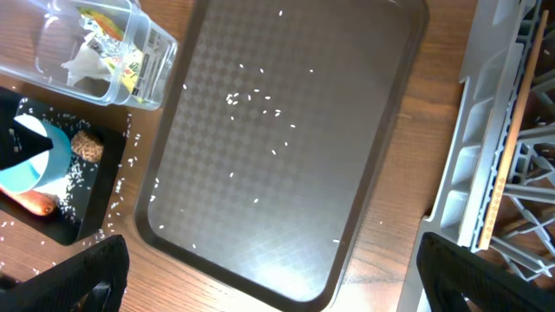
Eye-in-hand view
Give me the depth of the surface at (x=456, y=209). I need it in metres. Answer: The surface at (x=456, y=209) is at a depth of 0.246 metres.
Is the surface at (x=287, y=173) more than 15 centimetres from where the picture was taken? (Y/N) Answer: Y
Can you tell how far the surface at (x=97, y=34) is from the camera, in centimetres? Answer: In this image, the depth of the surface at (x=97, y=34) is roughly 38.7 centimetres.
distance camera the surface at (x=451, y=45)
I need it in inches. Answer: The camera sees the surface at (x=451, y=45) at a depth of 12.3 inches.
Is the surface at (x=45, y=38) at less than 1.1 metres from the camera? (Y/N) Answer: Y
